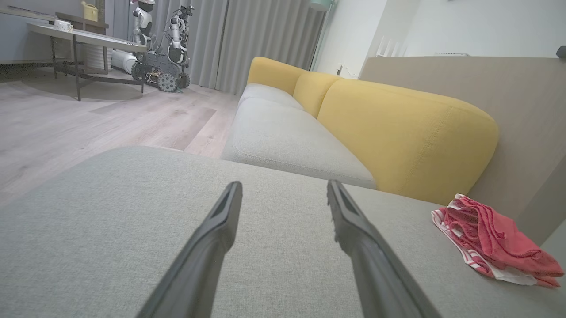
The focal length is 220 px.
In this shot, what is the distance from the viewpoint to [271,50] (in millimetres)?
3341

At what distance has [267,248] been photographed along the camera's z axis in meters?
0.29

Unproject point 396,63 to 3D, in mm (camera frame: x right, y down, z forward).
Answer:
(750, -700, 1406)

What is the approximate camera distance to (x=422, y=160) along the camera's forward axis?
0.71 metres

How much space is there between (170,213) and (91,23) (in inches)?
115.04

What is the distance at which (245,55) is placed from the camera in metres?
3.33

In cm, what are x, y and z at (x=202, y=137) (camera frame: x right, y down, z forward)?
(-58.5, -23.1, 156.2)

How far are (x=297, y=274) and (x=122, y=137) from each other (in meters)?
1.40

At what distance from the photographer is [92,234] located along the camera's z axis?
0.24m

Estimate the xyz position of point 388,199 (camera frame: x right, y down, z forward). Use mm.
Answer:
(271, 78, 552)

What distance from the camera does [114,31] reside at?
294.8 centimetres

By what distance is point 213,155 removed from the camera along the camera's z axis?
1.34m

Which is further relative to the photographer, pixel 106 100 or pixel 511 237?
pixel 106 100

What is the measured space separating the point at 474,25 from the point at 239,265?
1778 millimetres

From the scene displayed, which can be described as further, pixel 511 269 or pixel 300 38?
pixel 300 38

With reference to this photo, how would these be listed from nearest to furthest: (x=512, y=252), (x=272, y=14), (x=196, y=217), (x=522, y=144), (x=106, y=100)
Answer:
(x=196, y=217), (x=512, y=252), (x=522, y=144), (x=106, y=100), (x=272, y=14)

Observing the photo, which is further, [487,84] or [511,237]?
[487,84]

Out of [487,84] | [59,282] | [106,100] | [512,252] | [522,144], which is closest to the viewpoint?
[59,282]

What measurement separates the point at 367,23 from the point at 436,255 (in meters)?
2.13

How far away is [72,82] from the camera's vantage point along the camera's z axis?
1.86 metres

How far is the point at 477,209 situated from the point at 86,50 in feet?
12.02

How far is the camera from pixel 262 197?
395 mm

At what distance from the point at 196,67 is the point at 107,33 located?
117.5 cm
